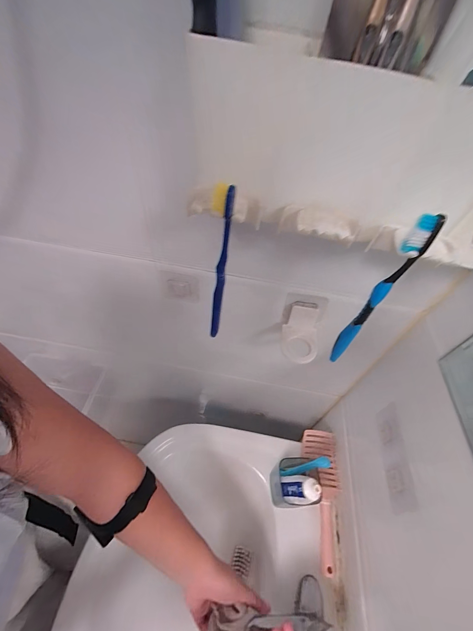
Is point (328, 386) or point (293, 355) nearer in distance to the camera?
point (293, 355)

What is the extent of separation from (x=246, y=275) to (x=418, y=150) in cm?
23.1

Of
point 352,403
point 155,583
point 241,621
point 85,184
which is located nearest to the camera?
point 85,184

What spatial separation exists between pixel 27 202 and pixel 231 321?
326 millimetres

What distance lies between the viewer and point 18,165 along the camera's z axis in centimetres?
30.8

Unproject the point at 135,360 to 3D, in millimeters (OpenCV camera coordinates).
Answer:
(-241, 108, 642)

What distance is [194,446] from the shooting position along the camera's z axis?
0.579m

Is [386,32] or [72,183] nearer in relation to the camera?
[386,32]

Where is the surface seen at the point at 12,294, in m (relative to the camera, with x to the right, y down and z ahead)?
(-0.428, -0.040, 0.512)

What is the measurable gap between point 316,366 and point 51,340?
0.600 m

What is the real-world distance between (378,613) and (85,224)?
2.454 ft

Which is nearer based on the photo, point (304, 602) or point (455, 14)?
point (455, 14)

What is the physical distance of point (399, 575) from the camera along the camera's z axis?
46.3cm

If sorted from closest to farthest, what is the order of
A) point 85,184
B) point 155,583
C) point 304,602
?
point 85,184 → point 304,602 → point 155,583

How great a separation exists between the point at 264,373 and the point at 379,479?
313 millimetres

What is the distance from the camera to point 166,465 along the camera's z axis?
560 millimetres

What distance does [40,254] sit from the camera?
1.351ft

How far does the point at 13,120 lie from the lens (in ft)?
0.884

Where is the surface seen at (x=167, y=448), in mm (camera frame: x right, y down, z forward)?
(-146, 283, 568)

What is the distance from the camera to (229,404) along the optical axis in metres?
0.752

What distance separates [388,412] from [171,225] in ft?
1.392

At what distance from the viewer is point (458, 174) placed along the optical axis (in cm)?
18.6

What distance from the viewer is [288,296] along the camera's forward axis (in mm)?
395
